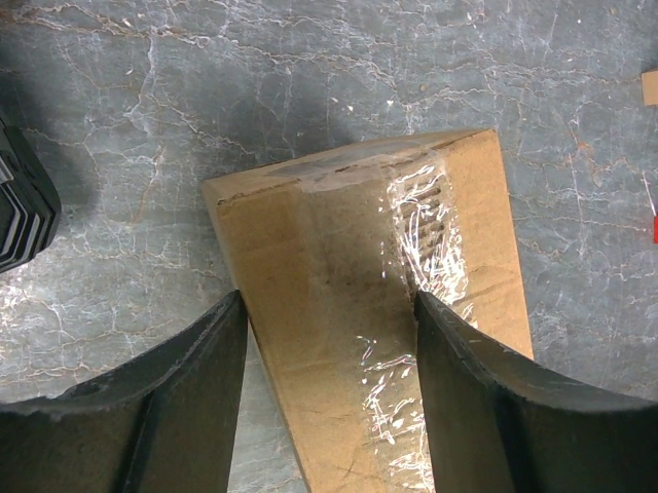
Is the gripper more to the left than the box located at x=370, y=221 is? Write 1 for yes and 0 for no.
1
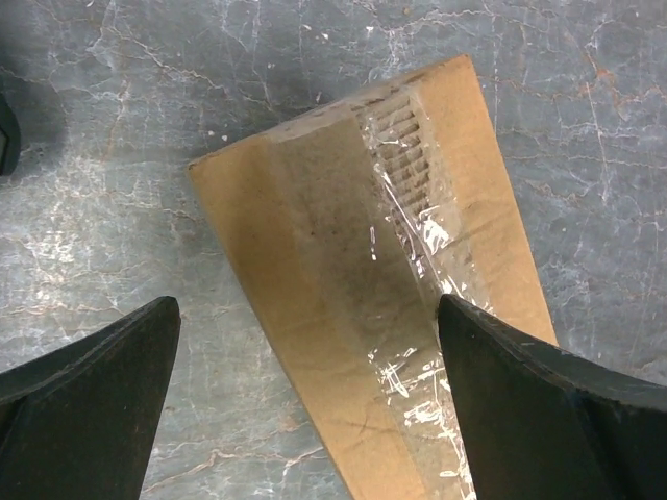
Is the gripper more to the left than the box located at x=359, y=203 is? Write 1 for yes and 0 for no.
1
